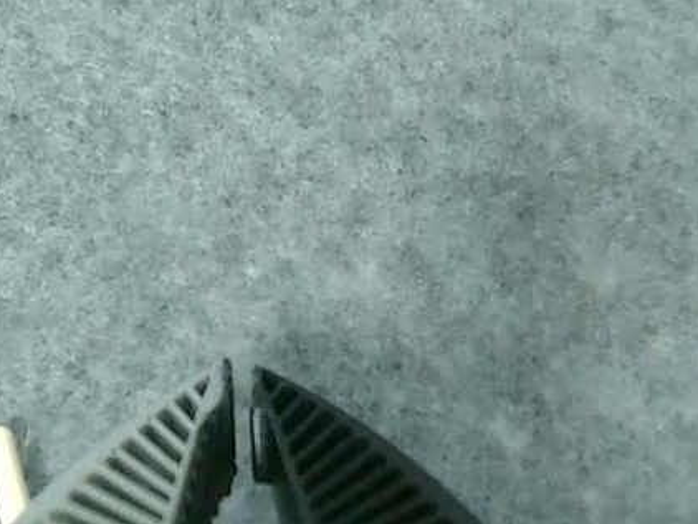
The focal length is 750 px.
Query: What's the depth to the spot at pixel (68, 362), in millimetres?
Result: 158 millimetres
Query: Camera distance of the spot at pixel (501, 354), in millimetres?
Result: 171 millimetres
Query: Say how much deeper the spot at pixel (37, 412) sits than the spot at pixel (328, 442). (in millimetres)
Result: 46 millimetres
